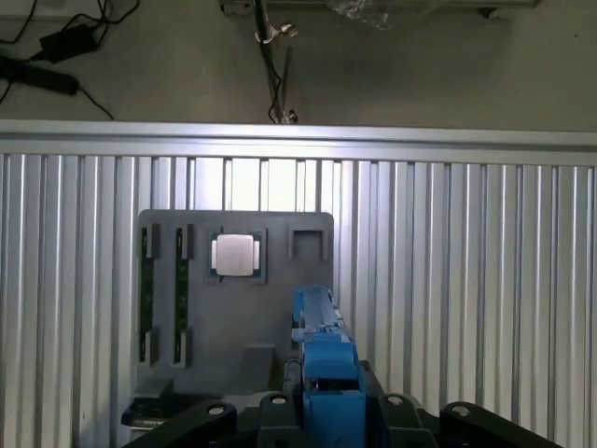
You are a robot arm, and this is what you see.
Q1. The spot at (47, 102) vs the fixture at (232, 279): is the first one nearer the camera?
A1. no

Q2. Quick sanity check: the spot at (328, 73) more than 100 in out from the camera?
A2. no

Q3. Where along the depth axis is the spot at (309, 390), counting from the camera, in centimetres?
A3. 11.8 cm

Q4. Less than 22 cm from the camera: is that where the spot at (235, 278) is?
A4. no

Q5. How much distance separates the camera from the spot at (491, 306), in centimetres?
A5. 39.4 cm

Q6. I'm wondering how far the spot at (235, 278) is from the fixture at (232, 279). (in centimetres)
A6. 0.3 cm

